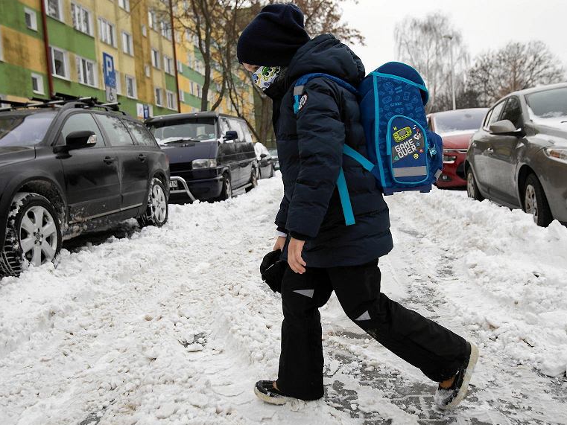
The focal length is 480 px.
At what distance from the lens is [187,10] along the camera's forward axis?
77.7 ft

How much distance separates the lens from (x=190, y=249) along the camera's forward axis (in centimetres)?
569

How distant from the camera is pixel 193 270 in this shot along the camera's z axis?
4.73 m

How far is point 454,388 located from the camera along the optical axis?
2133 millimetres

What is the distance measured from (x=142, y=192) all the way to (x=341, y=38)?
69.6ft

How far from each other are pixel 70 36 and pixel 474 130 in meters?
19.1

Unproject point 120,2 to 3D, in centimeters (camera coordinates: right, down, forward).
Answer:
(-964, -1242, 2804)

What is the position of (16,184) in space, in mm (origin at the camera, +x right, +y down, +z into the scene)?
(-2373, -245, 4233)

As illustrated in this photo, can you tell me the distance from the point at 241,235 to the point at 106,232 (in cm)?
207

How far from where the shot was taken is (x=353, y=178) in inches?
80.0

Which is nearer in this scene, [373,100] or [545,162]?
[373,100]

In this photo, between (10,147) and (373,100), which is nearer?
(373,100)

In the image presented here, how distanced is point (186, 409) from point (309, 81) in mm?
1566

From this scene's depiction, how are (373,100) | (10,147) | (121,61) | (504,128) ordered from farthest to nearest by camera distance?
1. (121,61)
2. (504,128)
3. (10,147)
4. (373,100)

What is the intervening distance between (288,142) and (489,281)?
2471 mm

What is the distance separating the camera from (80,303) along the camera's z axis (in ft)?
12.3

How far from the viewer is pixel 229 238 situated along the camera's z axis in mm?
6229

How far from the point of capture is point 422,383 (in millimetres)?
2441

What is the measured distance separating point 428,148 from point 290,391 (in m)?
1.25

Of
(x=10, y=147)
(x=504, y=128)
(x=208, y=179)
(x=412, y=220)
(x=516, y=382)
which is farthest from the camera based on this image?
(x=208, y=179)

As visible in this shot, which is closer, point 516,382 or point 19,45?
point 516,382

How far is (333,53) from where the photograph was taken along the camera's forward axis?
2.07 meters

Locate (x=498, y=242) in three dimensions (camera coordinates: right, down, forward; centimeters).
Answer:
(206, 28, 457)
